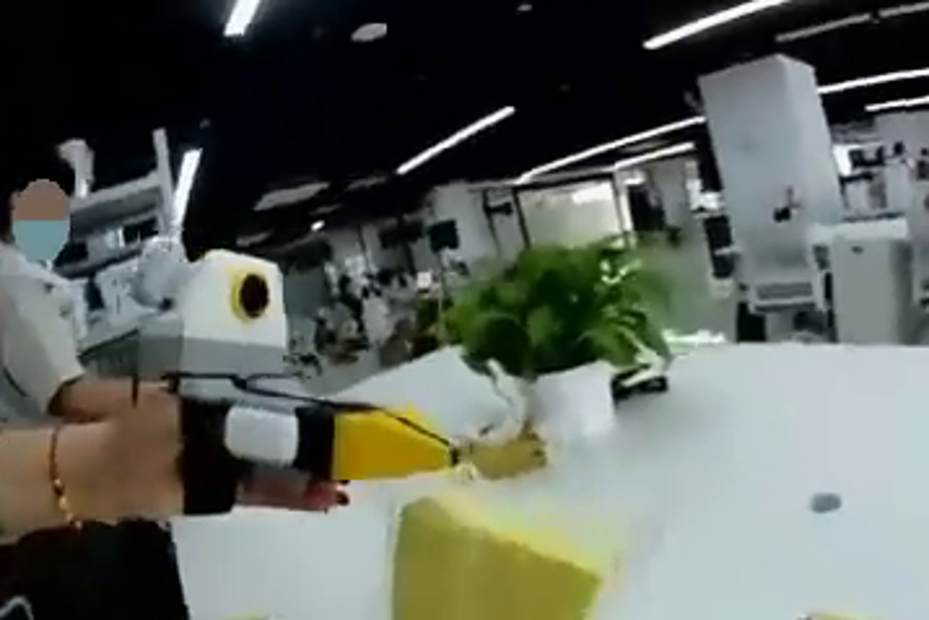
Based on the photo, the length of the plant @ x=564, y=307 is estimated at 35.6 cm.
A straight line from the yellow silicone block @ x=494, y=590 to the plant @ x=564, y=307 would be 63.7 cm long.
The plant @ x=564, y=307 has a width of 18.5 cm.
